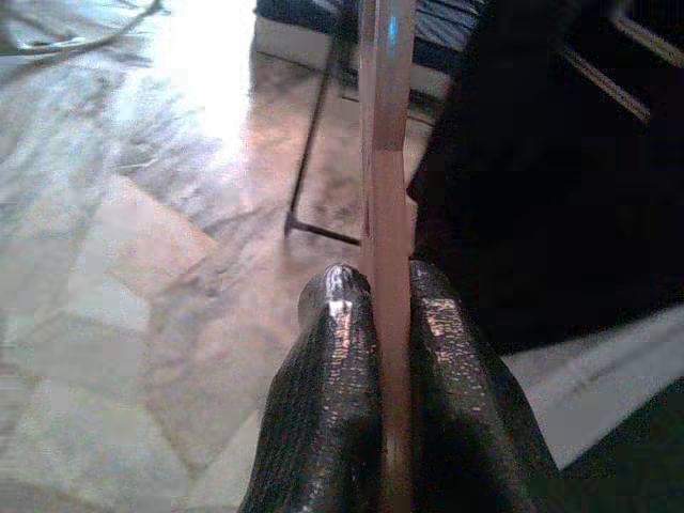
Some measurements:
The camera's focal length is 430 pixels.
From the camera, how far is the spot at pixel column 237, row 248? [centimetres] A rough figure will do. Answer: 98 centimetres.
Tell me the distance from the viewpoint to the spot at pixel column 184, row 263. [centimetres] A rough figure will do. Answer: 92 centimetres.
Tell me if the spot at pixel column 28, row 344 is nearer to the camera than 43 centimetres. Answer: No.
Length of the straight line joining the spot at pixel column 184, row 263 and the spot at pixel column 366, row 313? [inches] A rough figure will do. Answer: 36 inches.
